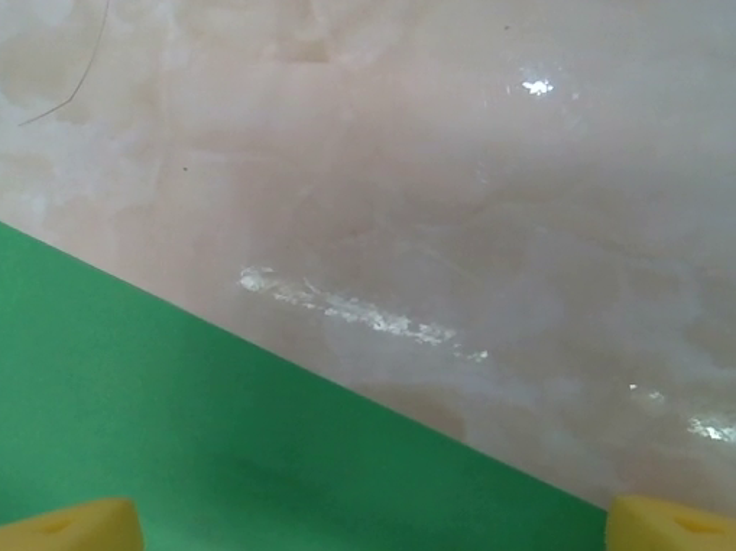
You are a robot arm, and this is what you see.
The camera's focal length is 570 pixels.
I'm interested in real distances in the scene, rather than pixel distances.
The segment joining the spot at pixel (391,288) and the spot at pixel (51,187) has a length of 0.080 m.
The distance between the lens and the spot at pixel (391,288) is 0.105 m.
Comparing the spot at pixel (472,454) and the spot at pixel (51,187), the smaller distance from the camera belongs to the spot at pixel (472,454).
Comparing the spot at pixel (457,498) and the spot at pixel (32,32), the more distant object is the spot at pixel (32,32).
